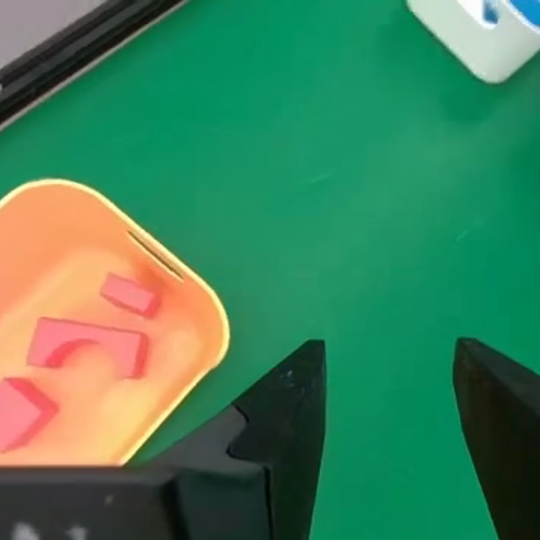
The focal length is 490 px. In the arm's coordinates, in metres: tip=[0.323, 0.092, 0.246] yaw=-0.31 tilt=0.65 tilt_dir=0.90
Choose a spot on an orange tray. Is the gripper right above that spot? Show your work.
Orange tray: at (20, 270)
Going straight down, the gripper lands at: (268, 389)
Error right in the image: about -0.158 m
Error up in the image: about 0.069 m
Image right, in the arm's axes = (cos(yaw), sin(yaw)) = (cos(-0.31), sin(-0.31)) = (0.952, -0.305)
Image up, in the arm's axes = (-sin(yaw), cos(yaw)) = (0.305, 0.952)
Move = error right * image right + error up * image up = -0.158 * (0.952, -0.305) + 0.069 * (0.305, 0.952) = (-0.129, 0.114) m
Target = tip + move = (0.323, 0.092) + (-0.129, 0.114) = (0.194, 0.206) m
Distance to move = sqrt((-0.129)^2 + 0.114^2) = 0.172 m
Lined up (within 0.02 m)? 0.172 >= 0.02, so no
